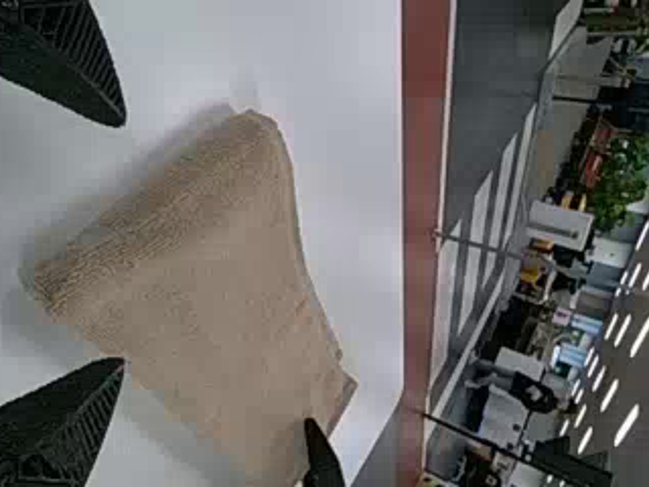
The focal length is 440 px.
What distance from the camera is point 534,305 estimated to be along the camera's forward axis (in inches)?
332.53

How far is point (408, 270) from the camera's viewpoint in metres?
3.35

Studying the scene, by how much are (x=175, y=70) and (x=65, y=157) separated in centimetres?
8.4

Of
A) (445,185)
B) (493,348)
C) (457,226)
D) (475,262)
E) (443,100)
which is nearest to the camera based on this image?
(443,100)

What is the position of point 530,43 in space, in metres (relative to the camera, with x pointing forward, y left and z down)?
(4.596, -2.115, -2.061)

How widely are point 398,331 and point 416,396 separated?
433.1 centimetres

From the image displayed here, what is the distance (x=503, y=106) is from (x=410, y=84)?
2314mm

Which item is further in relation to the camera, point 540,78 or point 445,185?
point 540,78

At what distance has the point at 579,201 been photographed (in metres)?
8.61

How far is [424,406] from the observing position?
519.4 centimetres

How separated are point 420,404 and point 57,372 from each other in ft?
16.95

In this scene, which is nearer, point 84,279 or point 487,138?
point 84,279

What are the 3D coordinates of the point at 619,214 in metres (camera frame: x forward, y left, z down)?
(8.838, -5.771, -0.577)

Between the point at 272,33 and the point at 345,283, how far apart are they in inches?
12.19

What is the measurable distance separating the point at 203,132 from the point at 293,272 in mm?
145

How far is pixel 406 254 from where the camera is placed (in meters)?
3.23

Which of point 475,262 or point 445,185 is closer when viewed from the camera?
point 445,185

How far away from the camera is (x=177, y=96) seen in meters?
0.26

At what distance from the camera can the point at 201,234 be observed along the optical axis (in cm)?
27.5

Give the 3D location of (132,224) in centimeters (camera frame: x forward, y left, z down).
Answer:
(24.2, 10.8, -1.1)

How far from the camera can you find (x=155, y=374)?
278mm

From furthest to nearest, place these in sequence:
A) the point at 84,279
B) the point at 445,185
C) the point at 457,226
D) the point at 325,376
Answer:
1. the point at 457,226
2. the point at 445,185
3. the point at 325,376
4. the point at 84,279

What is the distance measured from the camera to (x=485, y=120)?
397.3 centimetres
